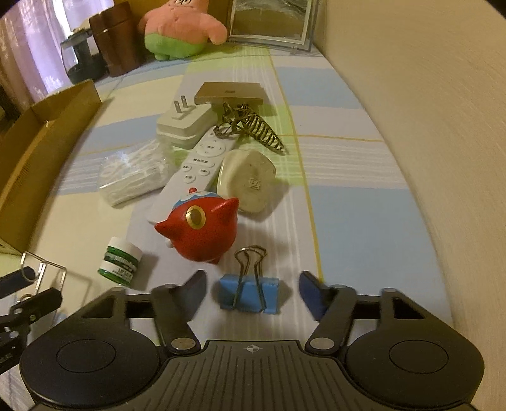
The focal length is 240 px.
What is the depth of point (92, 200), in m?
0.23
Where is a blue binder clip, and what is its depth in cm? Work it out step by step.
Location: (246, 293)
Edges: (222, 277), (278, 280)
Size in pixels = √((278 − 222)² + (280 − 277)²) = 56 px
True size ≈ 4.0 cm
Distance = focal length × true size ÷ size in pixels = 240 × 4.0 ÷ 56 = 17.1 cm
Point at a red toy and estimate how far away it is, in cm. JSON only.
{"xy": [201, 224], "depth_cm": 13.2}
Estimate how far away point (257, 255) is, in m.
0.19
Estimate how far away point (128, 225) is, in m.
0.21
